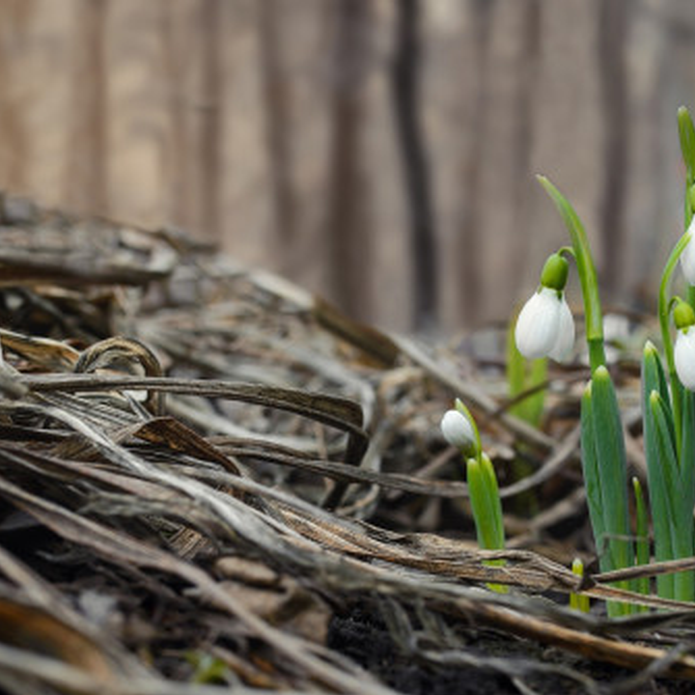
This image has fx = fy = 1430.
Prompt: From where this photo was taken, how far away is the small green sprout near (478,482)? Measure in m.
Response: 0.330m

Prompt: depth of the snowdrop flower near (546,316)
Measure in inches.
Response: 12.9in

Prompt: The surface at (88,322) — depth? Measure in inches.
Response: 17.5in

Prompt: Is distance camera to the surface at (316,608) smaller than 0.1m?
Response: Nope

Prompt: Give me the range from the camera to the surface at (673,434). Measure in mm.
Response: 341mm

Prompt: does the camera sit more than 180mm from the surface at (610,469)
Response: Yep

